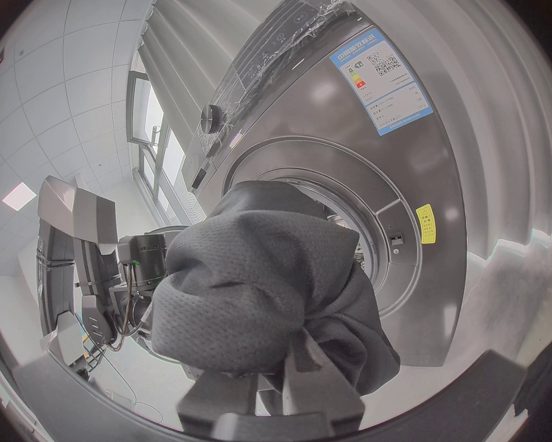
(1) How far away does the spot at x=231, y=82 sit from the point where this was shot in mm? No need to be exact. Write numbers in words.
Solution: Two hundred twelve millimetres
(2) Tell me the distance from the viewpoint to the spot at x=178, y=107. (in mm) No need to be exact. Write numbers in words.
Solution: Nine hundred seventeen millimetres
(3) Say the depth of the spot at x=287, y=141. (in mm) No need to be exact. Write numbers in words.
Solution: Two hundred twenty-three millimetres
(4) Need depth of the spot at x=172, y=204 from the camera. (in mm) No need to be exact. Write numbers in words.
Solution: Two thousand four hundred ninety-three millimetres
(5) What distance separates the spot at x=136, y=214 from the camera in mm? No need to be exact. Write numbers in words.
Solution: Two thousand nine hundred ninety-eight millimetres
